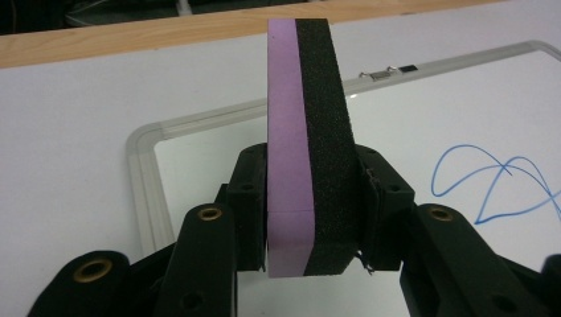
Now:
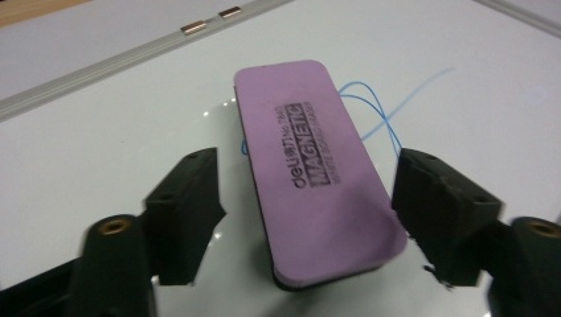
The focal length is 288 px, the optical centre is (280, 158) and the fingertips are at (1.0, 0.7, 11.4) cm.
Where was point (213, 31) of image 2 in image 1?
[394, 82]
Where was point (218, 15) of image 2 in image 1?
[399, 69]
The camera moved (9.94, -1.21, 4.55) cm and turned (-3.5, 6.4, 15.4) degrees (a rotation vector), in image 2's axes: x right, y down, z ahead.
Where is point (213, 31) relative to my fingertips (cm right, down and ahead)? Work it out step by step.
In image 1: (394, 82)
Lens distortion: small
Without the rotation = (394, 82) rotated by (3.5, -6.4, -15.4) degrees = (335, 43)
Disparity in x = 335 − 213 = 122 px
Pixels from centre = 335 − 280 = 55 px
Depth = (focal length × move right − pixels from centre × move ahead) / disparity = (288 × 9.94 − 55 × 4.55) / 122 = (2862.72 − 250.25) / 122 = 2612.47 / 122 = 21.4 cm
Right of the camera ≈ -5.0 cm
Down from the camera ≈ -9.6 cm
Offset = (right, down, depth) − fingertips = (-5.0, -9.6, 21.4) − (1.0, 0.7, 11.4) = (-6.0, -10.3, 10.0) cm
Between the fingers? no
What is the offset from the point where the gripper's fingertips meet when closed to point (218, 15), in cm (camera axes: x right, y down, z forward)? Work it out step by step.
In image 1: (399, 69)
Lens distortion: small
Without the rotation = (399, 69) rotated by (3.5, -6.4, -15.4) degrees = (336, 29)
Disparity in x = 336 − 218 = 118 px
Pixels from centre = 336 − 280 = 56 px
Depth = (focal length × move right − pixels from centre × move ahead) / disparity = (288 × 9.94 − 56 × 4.55) / 118 = (2862.72 − 254.8) / 118 = 2607.92 / 118 = 22.1 cm
Right of the camera ≈ -4.7 cm
Down from the camera ≈ -11.2 cm
Offset = (right, down, depth) − fingertips = (-4.7, -11.2, 22.1) − (1.0, 0.7, 11.4) = (-5.7, -11.9, 10.7) cm
Between the fingers? no
